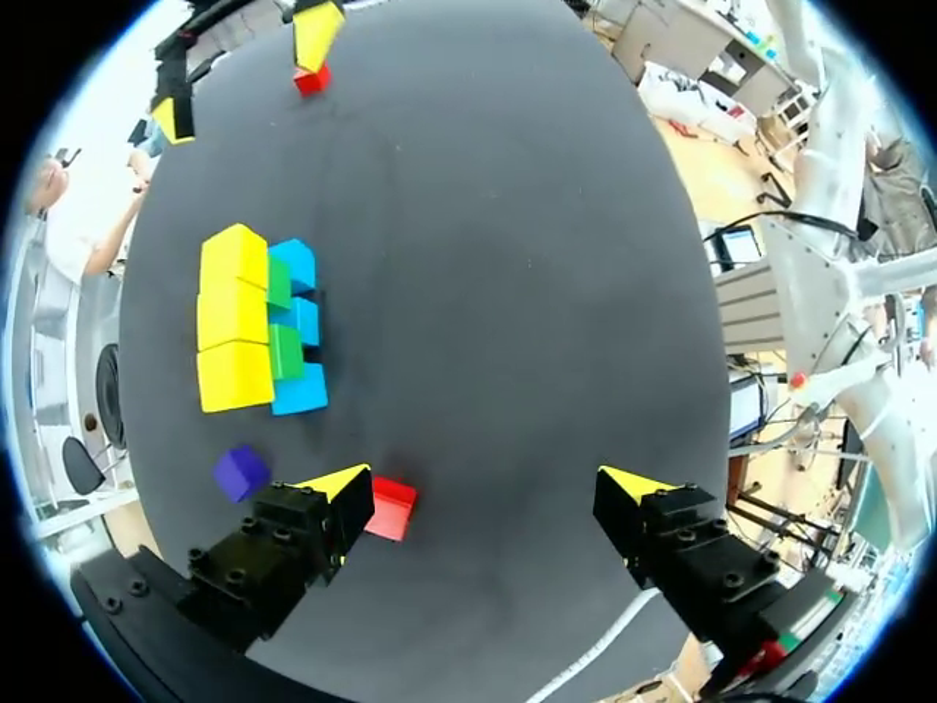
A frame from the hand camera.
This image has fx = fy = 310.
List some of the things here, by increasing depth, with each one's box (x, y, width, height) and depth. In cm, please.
- yellow block: [294, 464, 76, 38], 8.1 cm
- yellow block: [599, 466, 79, 38], 8.2 cm
- yellow block: [196, 341, 78, 72], 10.8 cm
- yellow block: [196, 278, 72, 74], 11.0 cm
- green block: [269, 325, 36, 56], 14.6 cm
- green block: [266, 256, 25, 54], 15.1 cm
- purple block: [214, 445, 57, 57], 16.1 cm
- red block: [366, 476, 51, 66], 16.9 cm
- blue block: [271, 363, 57, 53], 17.1 cm
- blue block: [268, 297, 53, 49], 17.4 cm
- blue block: [268, 239, 48, 55], 17.4 cm

